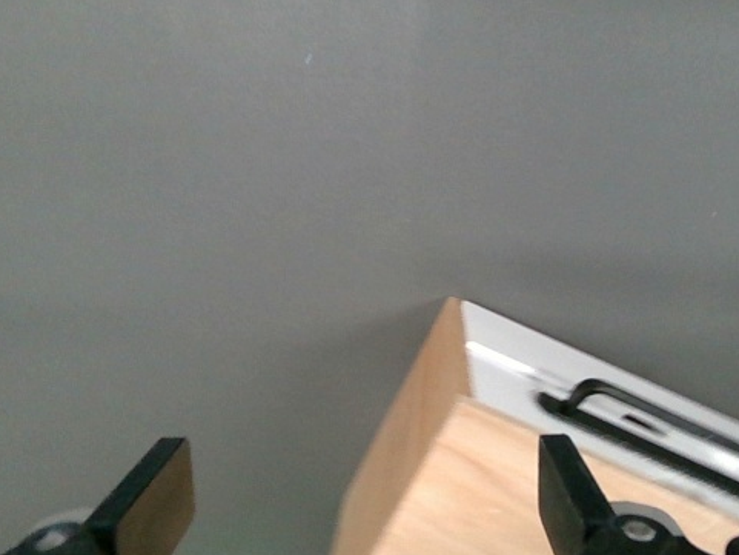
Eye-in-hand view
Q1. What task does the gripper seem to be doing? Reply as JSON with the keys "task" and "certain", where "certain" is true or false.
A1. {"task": "possibly approaching a wooden box-like unit to use its handle", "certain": false}

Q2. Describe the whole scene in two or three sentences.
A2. Most of the view is a plain grey surface. At the lower right is a tilted, box-like piece made of light wood, with a white face that carries a black bar handle. Two dark gripper fingers poke in at the bottom, one on the left and one on the right, with nothing visibly held between them.

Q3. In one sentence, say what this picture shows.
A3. A gripper's two dark fingers are seen near a light wooden box-like unit with a white face and a black handle, against a plain grey surface.

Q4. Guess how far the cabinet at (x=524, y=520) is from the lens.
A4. 39.5 centimetres

